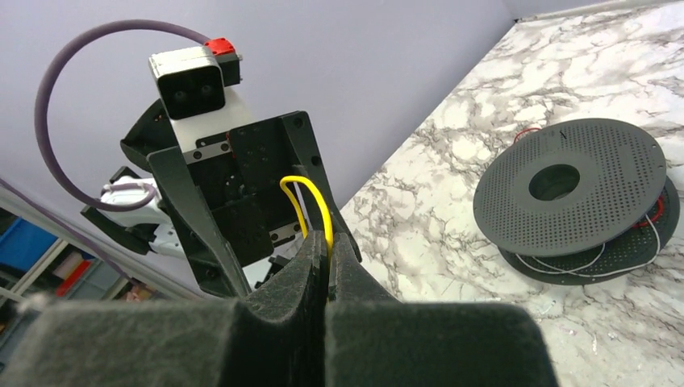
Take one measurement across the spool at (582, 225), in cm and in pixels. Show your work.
Real span ≈ 20.1 cm
Edges: (549, 127), (601, 281)
Span in the image = √((601 - 549)² + (281 - 127)²) = 163 px
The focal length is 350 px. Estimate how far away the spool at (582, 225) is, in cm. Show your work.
Depth = focal length × real span / span in the image = 350 × 20.1 / 163 = 43.2 cm
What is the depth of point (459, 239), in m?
0.538
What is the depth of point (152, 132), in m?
0.294
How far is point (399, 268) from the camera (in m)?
0.588
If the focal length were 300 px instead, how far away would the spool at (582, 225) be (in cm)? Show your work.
Depth = focal length × real span / span in the image = 300 × 20.1 / 163 = 37.0 cm
